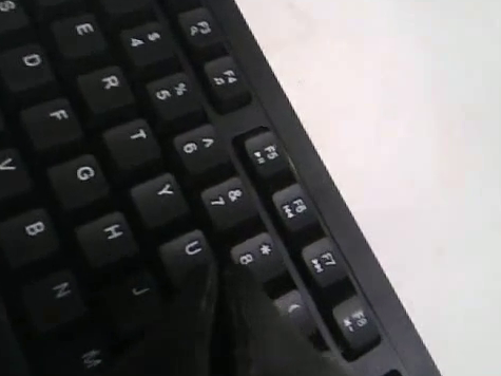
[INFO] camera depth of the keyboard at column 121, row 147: 6.2 in.
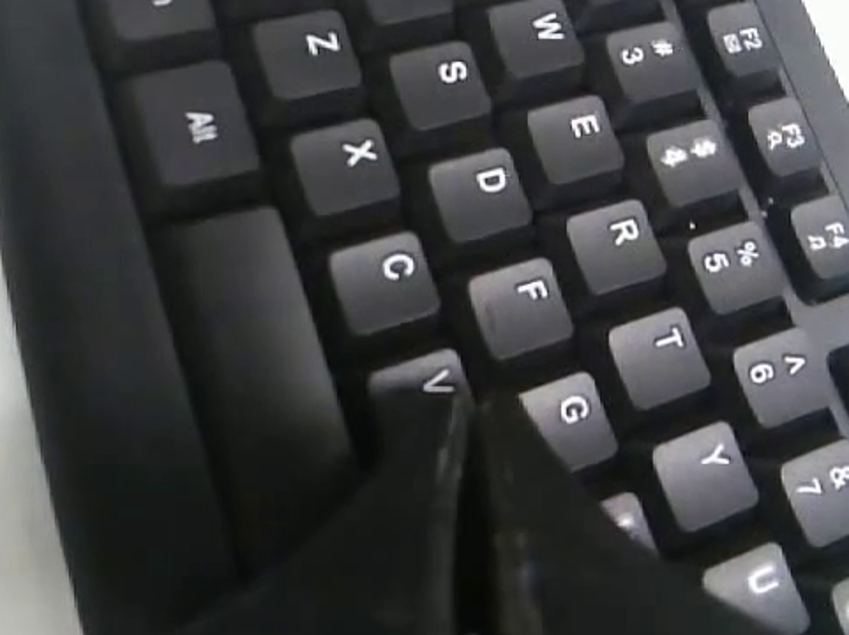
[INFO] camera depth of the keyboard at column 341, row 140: 5.3 in.
